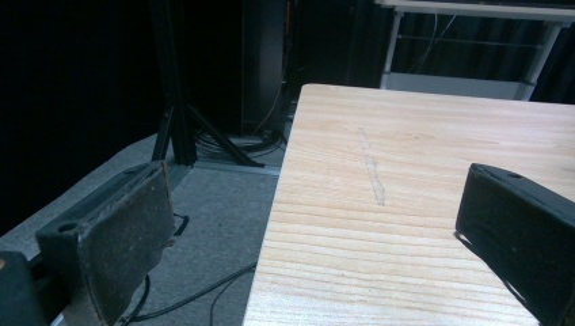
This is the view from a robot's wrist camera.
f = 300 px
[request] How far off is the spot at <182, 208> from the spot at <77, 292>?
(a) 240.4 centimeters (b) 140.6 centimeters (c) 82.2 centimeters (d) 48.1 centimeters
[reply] (c)
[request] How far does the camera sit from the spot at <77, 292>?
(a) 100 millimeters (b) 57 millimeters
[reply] (b)
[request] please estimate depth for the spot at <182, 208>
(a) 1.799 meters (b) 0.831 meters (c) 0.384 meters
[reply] (b)
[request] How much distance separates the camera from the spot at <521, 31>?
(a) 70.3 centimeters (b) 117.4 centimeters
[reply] (b)
